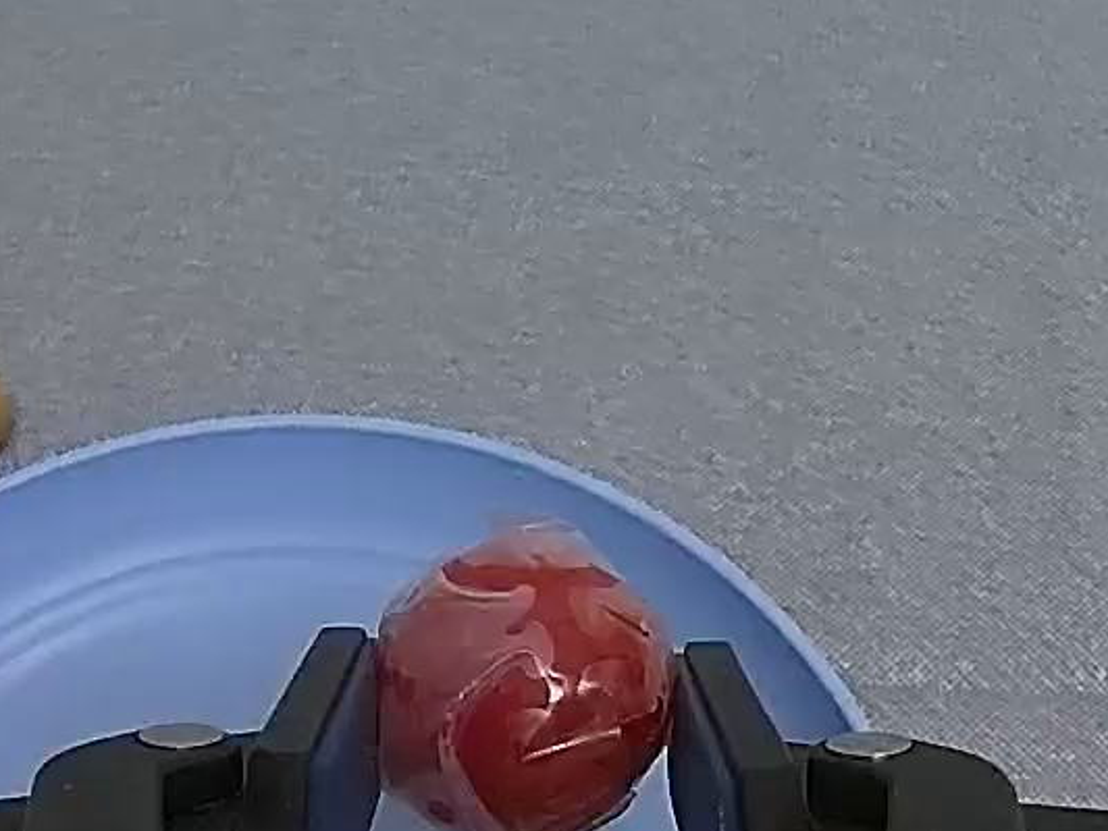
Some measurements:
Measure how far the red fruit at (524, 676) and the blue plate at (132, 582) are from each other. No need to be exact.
roughly 15 centimeters
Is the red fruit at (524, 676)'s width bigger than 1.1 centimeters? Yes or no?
Yes
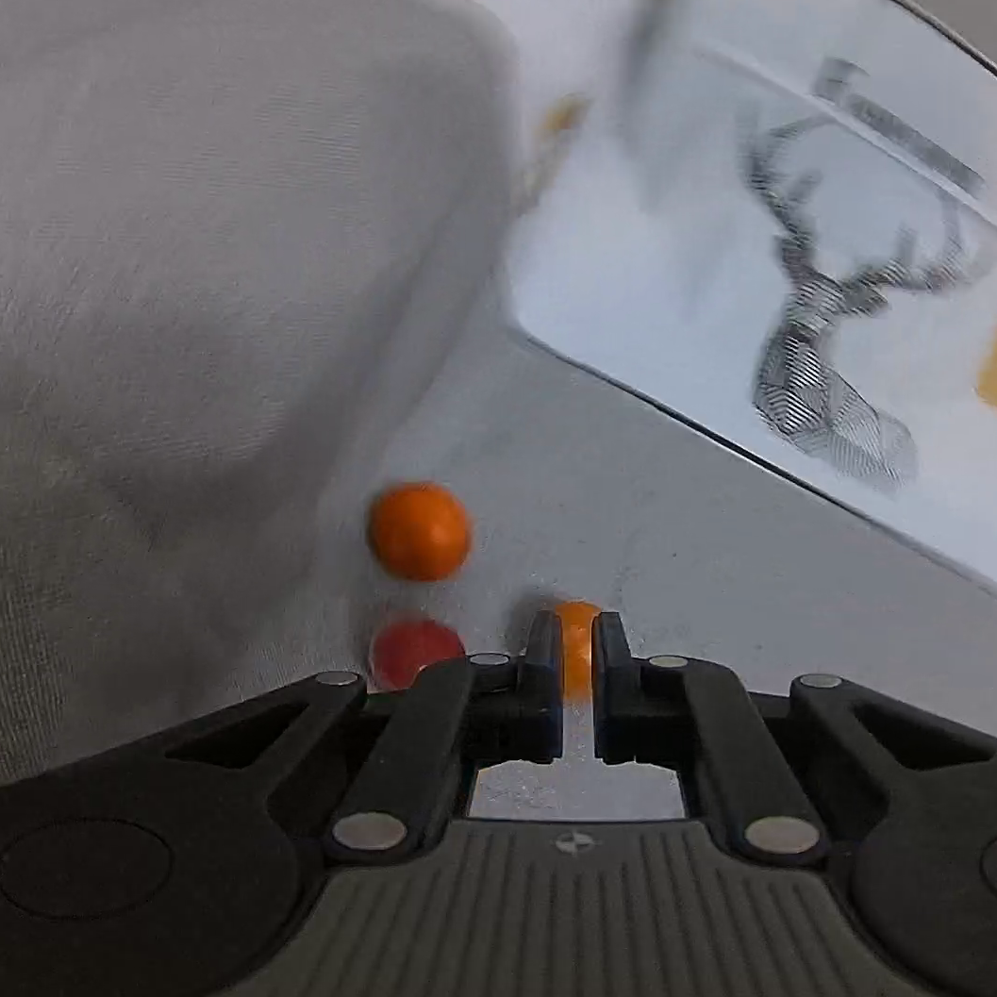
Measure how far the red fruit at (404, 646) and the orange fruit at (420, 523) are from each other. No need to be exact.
roughly 5 centimeters
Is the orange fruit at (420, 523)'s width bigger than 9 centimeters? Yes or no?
No
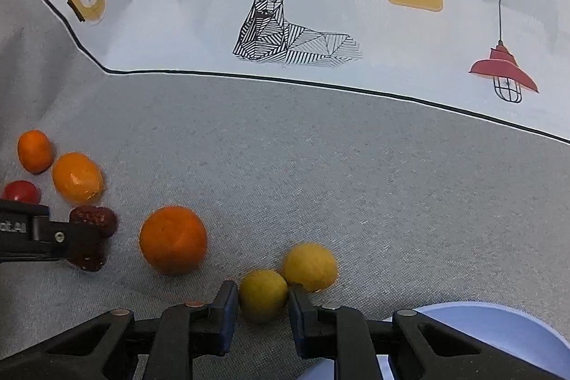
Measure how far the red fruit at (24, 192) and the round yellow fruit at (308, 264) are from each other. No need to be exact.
roughly 22 centimeters
